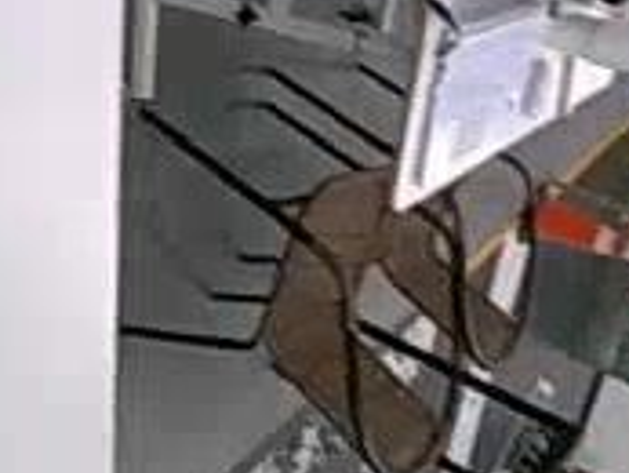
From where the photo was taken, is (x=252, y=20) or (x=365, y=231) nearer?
(x=252, y=20)

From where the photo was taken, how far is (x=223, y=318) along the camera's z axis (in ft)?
7.523

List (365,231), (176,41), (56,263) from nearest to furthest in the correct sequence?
1. (56,263)
2. (176,41)
3. (365,231)

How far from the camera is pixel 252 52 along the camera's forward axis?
1.935m

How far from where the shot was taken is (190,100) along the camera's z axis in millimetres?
1796

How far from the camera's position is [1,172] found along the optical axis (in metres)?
0.455

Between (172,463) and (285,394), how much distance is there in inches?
24.19

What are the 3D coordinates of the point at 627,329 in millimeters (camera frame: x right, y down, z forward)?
(3928, 1154, 10581)

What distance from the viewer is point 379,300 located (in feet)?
11.268

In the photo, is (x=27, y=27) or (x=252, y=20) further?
(x=252, y=20)

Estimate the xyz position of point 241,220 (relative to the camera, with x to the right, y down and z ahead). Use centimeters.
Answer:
(-20.6, -4.7, 217.2)

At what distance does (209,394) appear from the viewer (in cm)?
241.6

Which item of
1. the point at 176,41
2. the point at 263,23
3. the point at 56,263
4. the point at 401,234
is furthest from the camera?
the point at 401,234

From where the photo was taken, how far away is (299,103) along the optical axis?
2.223 m

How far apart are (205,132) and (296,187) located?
1.717 feet

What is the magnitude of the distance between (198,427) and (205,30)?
125.7 centimetres

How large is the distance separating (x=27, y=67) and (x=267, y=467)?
8.971 ft

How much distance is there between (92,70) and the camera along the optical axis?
1.591 feet

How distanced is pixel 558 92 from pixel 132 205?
3.103 feet

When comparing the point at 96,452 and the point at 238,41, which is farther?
the point at 238,41

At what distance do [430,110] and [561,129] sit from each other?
14.010ft

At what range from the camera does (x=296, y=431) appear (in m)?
3.109

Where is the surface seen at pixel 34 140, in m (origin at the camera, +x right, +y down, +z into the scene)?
(-0.173, -0.059, 0.467)
